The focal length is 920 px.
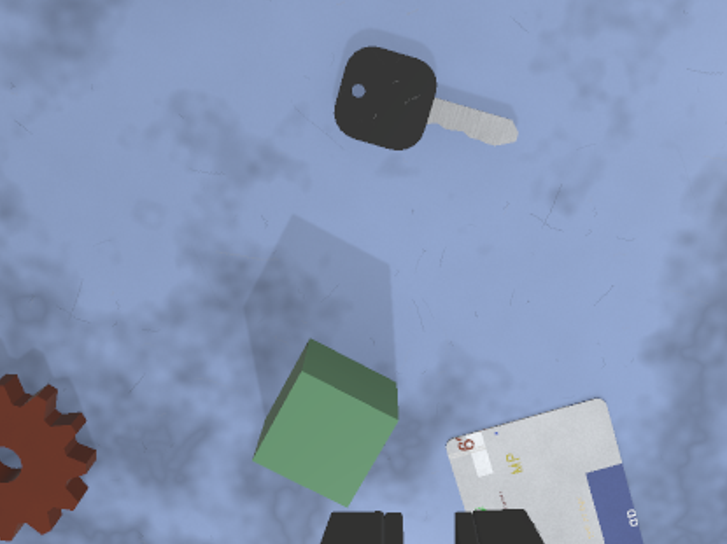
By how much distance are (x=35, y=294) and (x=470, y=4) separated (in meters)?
0.16

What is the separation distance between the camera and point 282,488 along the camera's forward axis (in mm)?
306

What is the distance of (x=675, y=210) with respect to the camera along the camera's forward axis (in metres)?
0.28

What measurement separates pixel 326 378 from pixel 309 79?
0.09 m

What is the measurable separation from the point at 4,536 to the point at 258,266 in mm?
122

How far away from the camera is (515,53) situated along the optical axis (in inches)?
10.71

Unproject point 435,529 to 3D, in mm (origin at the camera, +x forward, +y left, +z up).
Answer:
(308, -24, -87)

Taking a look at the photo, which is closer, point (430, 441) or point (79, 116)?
point (79, 116)

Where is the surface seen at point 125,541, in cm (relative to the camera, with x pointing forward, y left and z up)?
(31.1, 8.1, -9.2)

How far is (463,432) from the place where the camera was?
0.30 meters

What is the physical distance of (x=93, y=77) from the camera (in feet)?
0.91

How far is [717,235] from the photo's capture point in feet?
0.93

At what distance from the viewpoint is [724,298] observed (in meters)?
0.29

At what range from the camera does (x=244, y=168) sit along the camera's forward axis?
0.28 meters

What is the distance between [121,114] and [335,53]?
67 millimetres
